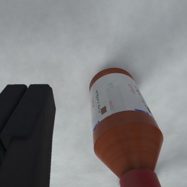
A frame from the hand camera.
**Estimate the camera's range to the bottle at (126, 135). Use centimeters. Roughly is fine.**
13 centimeters

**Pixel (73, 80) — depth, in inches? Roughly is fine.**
9 inches

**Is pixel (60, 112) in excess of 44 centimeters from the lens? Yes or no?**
no

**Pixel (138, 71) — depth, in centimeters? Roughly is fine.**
22 centimeters

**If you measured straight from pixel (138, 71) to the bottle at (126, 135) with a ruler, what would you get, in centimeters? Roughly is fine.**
11 centimeters

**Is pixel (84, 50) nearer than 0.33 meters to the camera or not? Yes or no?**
yes

